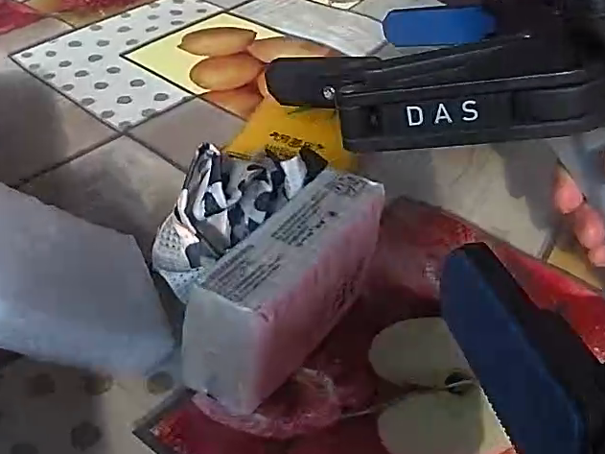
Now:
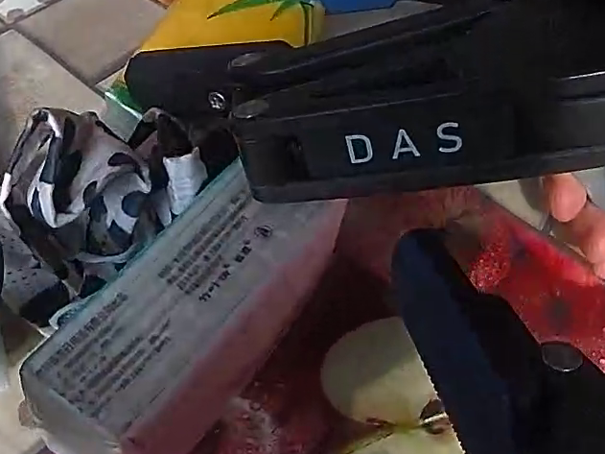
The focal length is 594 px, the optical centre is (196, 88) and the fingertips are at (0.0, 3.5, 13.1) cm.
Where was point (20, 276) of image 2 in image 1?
[175, 277]
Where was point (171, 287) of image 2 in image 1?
[279, 241]
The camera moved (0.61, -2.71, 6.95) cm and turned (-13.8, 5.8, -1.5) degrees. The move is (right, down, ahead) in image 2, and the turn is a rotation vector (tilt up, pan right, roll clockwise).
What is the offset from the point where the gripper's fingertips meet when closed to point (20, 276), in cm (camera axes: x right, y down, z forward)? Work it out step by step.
In image 1: (175, 277)
Lens distortion: large, but it has little effect on this depth
Without the rotation = (175, 277) rotated by (13.8, -5.8, 1.5) degrees = (113, 127)
Shift in y = 127 - 276 = -149 px
Pixels from centre = 127 - 88 = 39 px
Depth = (focal length × move down - pixels from centre × move ahead) / shift = (594 × (-2.71) - 39 × 6.95) / (-149) = (-1609.74 - 271.05) / (-149) = -1880.79 / (-149) = 12.6 cm
Right of the camera ≈ -4.0 cm
Down from the camera ≈ 4.3 cm
Offset = (right, down, depth) - fingertips = (-4.0, 4.3, 12.6) - (0.0, 3.5, 13.1) = (-4.0, 0.8, -0.5) cm
Between the fingers? maybe
